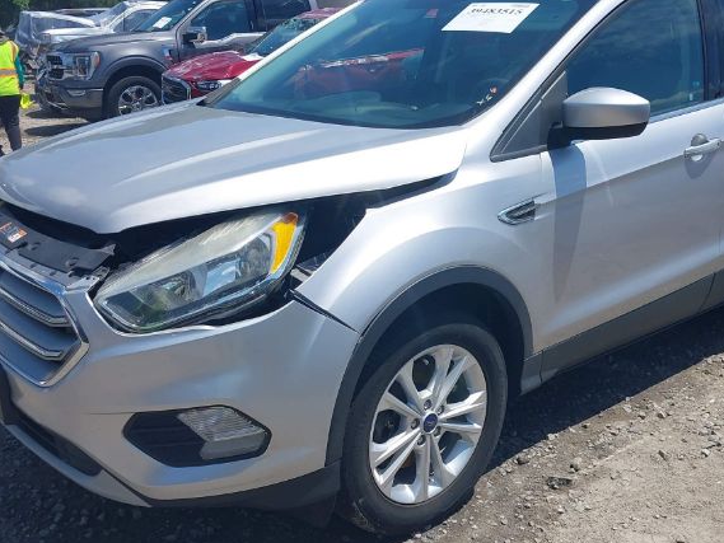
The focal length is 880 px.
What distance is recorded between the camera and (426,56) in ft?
11.8

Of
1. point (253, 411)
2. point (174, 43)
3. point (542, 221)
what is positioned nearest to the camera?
point (253, 411)

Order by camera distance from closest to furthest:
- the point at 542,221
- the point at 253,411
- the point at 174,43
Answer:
the point at 253,411 → the point at 542,221 → the point at 174,43

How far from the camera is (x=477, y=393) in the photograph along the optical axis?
3.13 meters

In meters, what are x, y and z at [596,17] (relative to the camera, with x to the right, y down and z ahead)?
(0.92, -1.00, 3.41)

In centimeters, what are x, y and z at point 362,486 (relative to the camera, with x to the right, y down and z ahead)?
(0, 69, 284)

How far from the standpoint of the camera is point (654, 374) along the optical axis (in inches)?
173

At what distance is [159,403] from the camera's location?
2.50 m

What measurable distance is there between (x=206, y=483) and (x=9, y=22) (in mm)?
47775

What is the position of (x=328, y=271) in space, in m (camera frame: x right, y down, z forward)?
(-0.10, 0.00, 2.60)

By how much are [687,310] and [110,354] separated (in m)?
2.65

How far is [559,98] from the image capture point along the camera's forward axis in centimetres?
325

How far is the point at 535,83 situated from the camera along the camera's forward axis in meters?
3.18

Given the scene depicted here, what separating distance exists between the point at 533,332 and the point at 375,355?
2.47 feet

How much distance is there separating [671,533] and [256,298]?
1.75 meters

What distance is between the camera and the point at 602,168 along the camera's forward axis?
11.0 ft

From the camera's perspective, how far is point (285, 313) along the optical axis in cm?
253

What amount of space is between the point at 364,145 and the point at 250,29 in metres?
11.7

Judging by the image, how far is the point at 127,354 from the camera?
2.47m

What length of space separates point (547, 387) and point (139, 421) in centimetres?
234

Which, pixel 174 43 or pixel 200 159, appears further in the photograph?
pixel 174 43

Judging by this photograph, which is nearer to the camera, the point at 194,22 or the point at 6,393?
the point at 6,393

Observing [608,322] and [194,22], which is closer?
[608,322]
